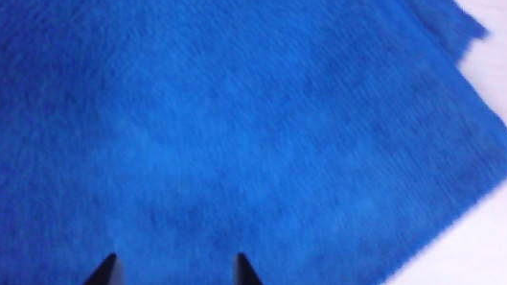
the blue rag depth along approach from the fingertips:
2 inches
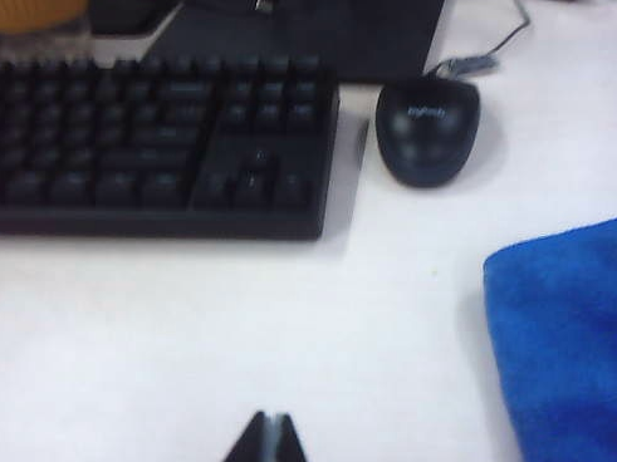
the mouse depth along approach from the fingertips:
9 inches
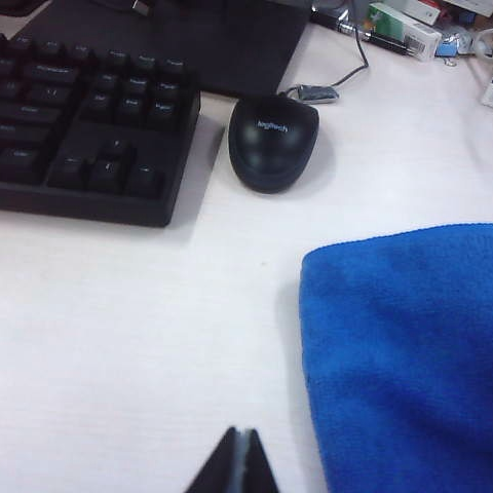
the black keyboard at x=65, y=130 depth along approach from the fingertips:
8 inches
